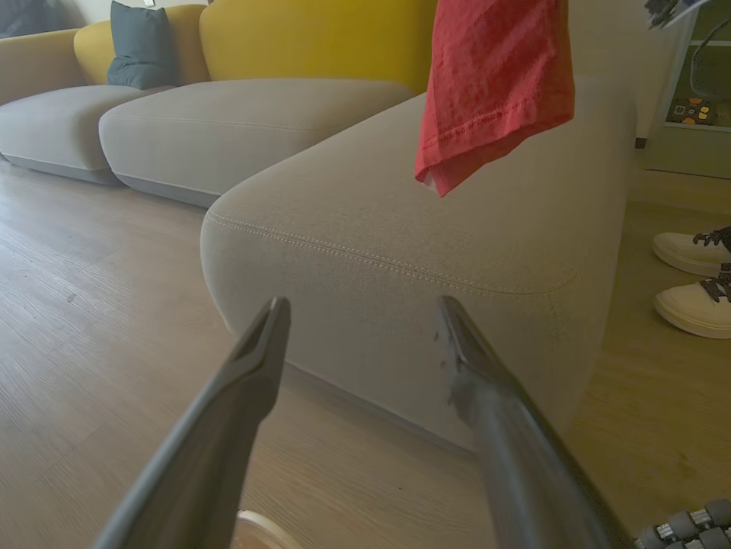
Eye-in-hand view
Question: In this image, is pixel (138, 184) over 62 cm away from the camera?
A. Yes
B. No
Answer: A

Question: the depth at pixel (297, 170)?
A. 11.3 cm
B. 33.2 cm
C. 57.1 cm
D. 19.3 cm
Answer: C

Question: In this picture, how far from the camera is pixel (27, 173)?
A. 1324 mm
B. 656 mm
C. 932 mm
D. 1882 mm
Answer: D

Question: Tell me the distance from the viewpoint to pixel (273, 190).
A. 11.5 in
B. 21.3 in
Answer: B

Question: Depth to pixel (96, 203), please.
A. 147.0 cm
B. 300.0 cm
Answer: A

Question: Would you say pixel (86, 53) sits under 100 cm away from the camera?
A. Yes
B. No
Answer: B

